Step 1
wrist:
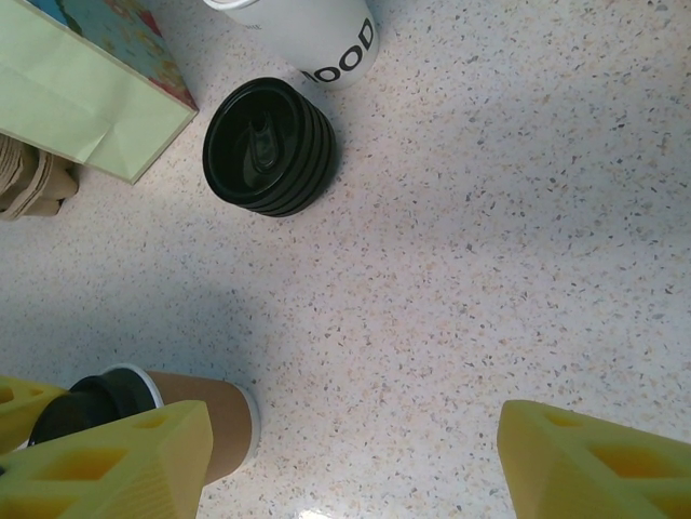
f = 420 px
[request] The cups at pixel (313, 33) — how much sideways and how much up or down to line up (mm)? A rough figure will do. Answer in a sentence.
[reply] The sideways and vertical offset from the gripper's axis to the cups at pixel (313, 33) is 24 mm left and 86 mm up.
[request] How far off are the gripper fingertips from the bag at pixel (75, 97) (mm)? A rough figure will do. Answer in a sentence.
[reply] The distance from the fingertips to the bag at pixel (75, 97) is 387 mm.
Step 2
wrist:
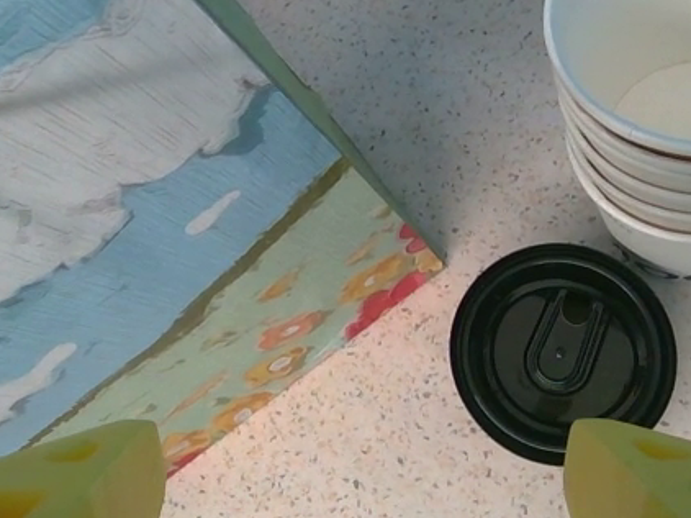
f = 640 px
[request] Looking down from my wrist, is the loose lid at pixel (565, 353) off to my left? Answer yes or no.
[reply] No.
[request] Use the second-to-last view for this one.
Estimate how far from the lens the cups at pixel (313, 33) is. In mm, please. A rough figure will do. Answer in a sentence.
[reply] From the lens, the cups at pixel (313, 33) is about 269 mm away.
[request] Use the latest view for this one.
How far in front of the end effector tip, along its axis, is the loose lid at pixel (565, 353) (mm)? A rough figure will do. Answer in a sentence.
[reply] In the gripper's forward direction, the gap from the tips to the loose lid at pixel (565, 353) measures 153 mm.
